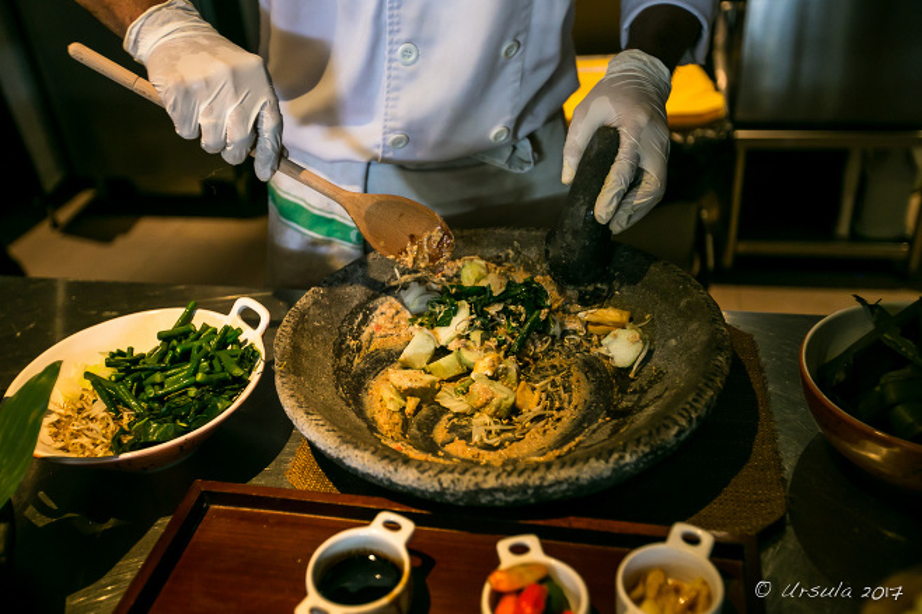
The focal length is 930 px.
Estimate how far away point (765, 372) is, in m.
0.81
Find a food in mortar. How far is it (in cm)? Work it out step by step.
Location: (492, 358)
Endpoints: (372, 383), (646, 335)
Apparent span = sqrt((646 - 372)^2 + (383 - 335)^2) = 278 px
Actual span ≈ 23.8 cm
Distance from the camera = focal length * actual span / apparent span = 930 * 23.8 / 278 = 79.6 cm
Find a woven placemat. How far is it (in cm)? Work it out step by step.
Location: (669, 487)
Endpoints: (294, 487), (778, 457)
Apparent span = sqrt((778 - 294)^2 + (487 - 457)^2) = 485 px
Actual span ≈ 37.1 cm
Distance from the camera = focal length * actual span / apparent span = 930 * 37.1 / 485 = 71.1 cm
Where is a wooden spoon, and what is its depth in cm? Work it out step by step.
Location: (367, 210)
Endpoints: (67, 48), (449, 255)
Apparent span = sqrt((449 - 67)^2 + (255 - 48)^2) = 434 px
Actual span ≈ 38.8 cm
Distance from the camera = focal length * actual span / apparent span = 930 * 38.8 / 434 = 83.1 cm
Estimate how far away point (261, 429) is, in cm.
78.1
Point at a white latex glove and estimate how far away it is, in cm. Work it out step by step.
Location: (635, 131)
Endpoints: (618, 232), (632, 49)
Apparent span = sqrt((632 - 618)^2 + (232 - 49)^2) = 184 px
Actual span ≈ 16.2 cm
Distance from the camera = focal length * actual span / apparent span = 930 * 16.2 / 184 = 81.9 cm
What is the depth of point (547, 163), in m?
1.01
